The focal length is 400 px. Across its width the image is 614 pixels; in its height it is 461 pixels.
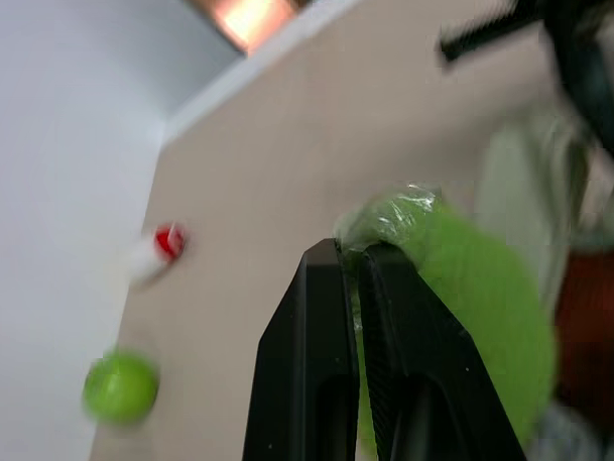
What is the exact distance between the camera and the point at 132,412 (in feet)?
1.391

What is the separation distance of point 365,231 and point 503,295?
3.9 centimetres

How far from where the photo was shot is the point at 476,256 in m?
0.097

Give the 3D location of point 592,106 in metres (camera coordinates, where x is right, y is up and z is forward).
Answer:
(0.106, 0.046, 0.145)

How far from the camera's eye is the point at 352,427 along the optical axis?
6.3 cm

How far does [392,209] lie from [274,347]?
4.2cm

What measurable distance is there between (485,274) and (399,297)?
0.128ft

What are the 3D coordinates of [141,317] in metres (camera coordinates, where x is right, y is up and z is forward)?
(-0.224, -0.118, 0.544)

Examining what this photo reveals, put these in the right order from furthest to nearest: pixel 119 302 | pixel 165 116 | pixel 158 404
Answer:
pixel 165 116, pixel 119 302, pixel 158 404

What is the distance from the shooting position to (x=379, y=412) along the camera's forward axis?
0.070 m

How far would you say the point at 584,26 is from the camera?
149 mm

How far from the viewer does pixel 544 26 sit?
0.157 meters

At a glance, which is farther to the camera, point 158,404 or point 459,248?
point 158,404

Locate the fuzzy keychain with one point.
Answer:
(473, 319)

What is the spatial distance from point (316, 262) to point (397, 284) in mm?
17

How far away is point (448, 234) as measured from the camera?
0.310 ft

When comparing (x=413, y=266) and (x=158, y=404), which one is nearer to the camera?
(x=413, y=266)

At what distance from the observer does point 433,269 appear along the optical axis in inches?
3.66
